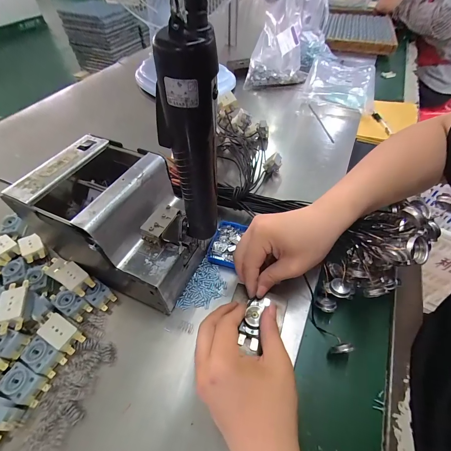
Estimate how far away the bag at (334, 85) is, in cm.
70.3
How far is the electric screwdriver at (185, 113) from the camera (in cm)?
20.8
